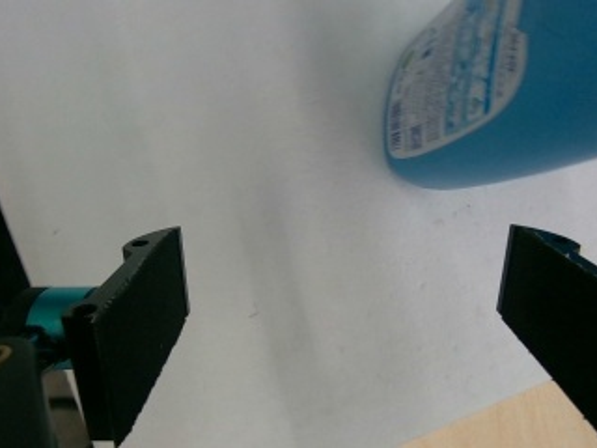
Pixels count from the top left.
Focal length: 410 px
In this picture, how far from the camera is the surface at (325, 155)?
223 mm from the camera.
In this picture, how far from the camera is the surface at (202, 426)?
219 mm from the camera.
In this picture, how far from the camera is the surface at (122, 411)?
71 mm from the camera.
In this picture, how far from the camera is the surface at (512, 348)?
245 mm from the camera.
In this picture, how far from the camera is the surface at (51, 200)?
203 mm from the camera.
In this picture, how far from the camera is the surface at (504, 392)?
246 mm from the camera.
